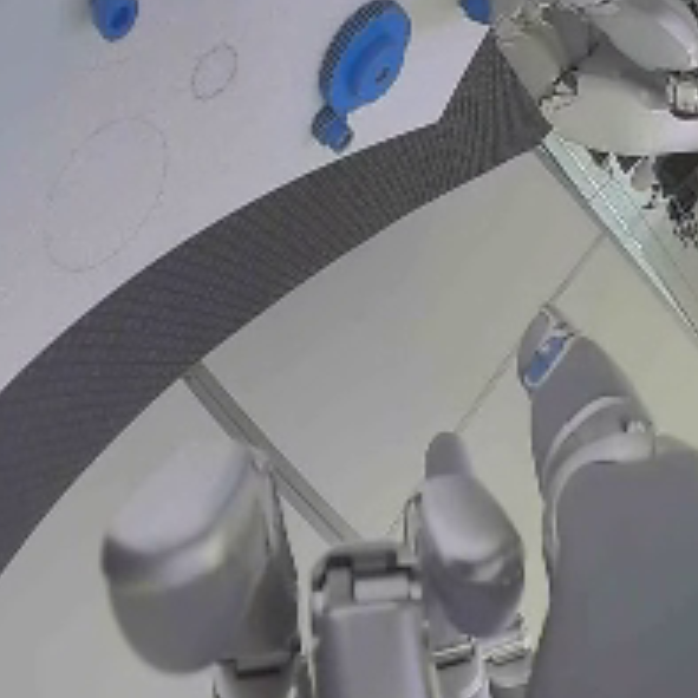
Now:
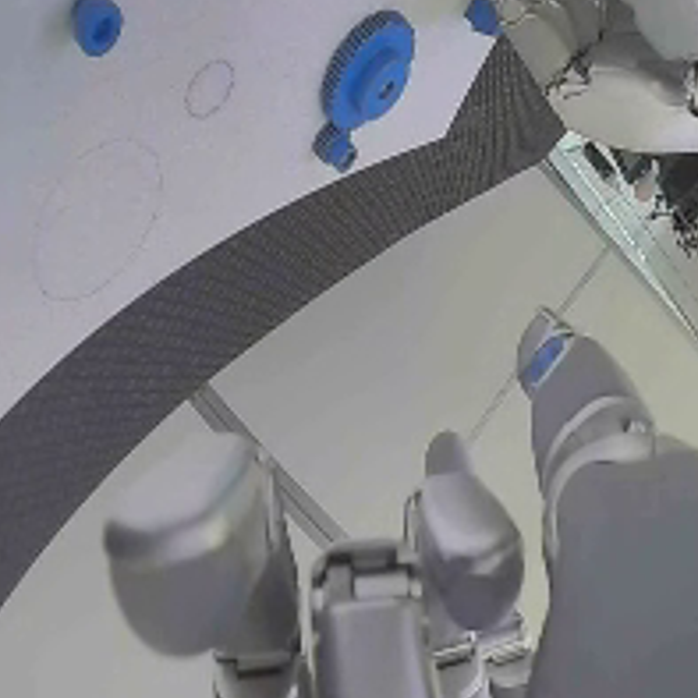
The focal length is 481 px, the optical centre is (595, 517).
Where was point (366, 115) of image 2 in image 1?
[363, 98]
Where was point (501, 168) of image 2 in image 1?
[492, 153]
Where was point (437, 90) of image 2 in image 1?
[431, 75]
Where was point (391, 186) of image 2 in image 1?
[387, 167]
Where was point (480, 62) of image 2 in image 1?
[473, 49]
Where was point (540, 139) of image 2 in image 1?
[530, 133]
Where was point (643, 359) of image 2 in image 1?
[636, 346]
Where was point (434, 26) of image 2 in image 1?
[429, 14]
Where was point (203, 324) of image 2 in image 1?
[204, 298]
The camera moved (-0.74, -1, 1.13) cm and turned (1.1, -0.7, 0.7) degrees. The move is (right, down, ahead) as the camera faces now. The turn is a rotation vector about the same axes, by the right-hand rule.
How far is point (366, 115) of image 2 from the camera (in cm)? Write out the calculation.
Match in image 1: (363, 98)
Lens distortion: too large to triangulate
Estimated depth ≈ 22.0 cm
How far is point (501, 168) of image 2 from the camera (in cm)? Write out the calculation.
Match in image 1: (492, 153)
Lens distortion: too large to triangulate
Estimated depth ≈ 59.3 cm
